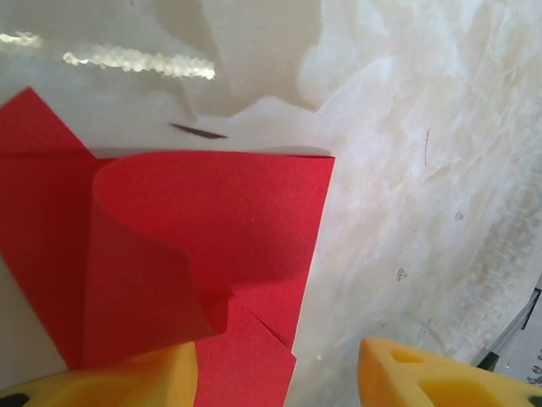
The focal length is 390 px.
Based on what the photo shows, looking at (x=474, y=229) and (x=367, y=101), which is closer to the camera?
(x=367, y=101)

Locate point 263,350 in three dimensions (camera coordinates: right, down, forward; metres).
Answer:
(-0.002, 0.042, 0.110)

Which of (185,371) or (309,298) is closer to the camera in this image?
(185,371)

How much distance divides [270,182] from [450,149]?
0.10 meters

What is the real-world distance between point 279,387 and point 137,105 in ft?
0.32

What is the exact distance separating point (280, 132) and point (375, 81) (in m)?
0.04

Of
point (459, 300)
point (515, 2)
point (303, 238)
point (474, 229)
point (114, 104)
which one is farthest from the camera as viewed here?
point (459, 300)

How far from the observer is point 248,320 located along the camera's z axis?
0.10 metres

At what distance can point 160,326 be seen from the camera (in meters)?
0.08

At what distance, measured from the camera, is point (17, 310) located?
0.202ft

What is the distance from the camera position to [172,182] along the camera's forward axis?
0.07 metres

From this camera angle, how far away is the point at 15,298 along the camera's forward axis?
0.06 m

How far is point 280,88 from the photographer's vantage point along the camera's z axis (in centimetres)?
8.4

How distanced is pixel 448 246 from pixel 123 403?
0.18 metres

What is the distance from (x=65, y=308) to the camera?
67mm

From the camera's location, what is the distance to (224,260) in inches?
3.49

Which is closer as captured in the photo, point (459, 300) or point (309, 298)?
point (309, 298)

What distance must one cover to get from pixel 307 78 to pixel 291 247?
0.140ft

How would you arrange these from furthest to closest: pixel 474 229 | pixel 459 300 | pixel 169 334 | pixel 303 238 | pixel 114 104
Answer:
pixel 459 300 → pixel 474 229 → pixel 303 238 → pixel 169 334 → pixel 114 104

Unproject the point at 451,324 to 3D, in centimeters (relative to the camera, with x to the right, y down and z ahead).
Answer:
(12.6, 8.4, 26.9)

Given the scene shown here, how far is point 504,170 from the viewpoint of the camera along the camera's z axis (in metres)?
0.23

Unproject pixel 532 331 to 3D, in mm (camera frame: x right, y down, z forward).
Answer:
(435, 212, 635)

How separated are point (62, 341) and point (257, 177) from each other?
0.05 metres
